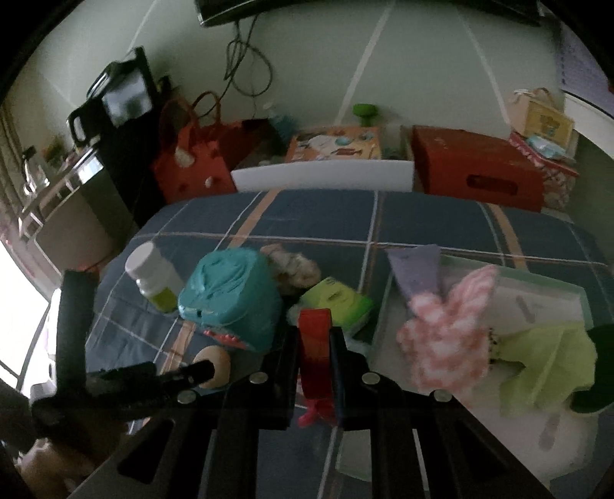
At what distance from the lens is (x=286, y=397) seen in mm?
71

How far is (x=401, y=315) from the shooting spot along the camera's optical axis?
228 millimetres

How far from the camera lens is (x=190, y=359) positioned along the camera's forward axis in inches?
9.47

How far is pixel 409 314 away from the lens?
0.220 m

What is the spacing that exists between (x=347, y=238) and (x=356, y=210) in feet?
0.225

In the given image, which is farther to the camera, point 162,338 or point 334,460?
point 162,338

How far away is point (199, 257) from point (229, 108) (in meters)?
0.598

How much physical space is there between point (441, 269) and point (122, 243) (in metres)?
0.963

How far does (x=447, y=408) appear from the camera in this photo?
0.190 ft

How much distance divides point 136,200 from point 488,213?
2.863ft

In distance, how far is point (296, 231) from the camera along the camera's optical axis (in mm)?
355

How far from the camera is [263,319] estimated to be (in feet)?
0.699

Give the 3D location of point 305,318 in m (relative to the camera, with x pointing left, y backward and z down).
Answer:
(0.002, -0.123, 0.025)

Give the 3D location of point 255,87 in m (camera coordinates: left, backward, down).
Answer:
(0.173, -0.568, -0.579)

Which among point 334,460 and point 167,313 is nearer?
point 334,460

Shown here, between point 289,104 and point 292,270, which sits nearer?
point 292,270

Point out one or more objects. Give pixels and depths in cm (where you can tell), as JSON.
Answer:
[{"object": "white tray", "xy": [537, 307]}, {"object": "red ring", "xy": [315, 352]}, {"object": "tabletop", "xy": [422, 214], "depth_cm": 33.6}, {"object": "pink-striped cloth", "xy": [449, 345], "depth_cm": 13.3}, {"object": "teal toy box", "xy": [230, 299], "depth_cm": 18.1}]

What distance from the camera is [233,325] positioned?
18.1 cm
